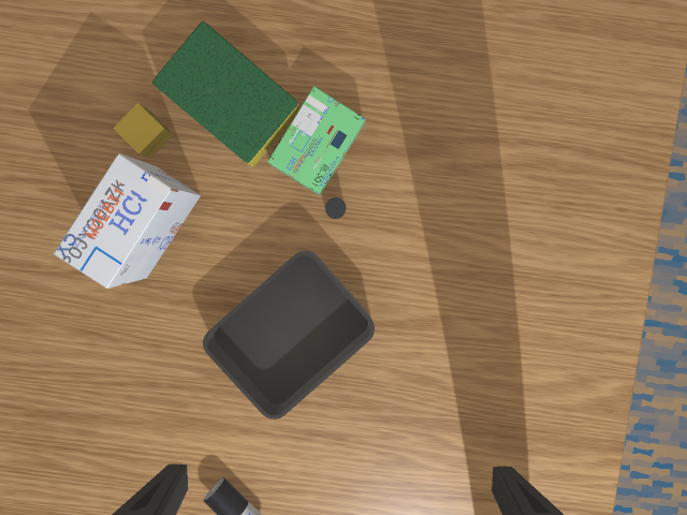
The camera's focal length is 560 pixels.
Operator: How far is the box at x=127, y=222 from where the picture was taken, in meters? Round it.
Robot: ~0.41 m
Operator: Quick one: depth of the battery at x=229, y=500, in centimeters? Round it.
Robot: ~49 cm
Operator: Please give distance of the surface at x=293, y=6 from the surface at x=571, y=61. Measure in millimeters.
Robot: ~251 mm
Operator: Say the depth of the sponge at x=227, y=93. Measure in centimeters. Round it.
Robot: ~46 cm
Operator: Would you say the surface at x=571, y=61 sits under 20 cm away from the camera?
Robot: no
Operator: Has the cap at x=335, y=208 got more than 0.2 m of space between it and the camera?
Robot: yes
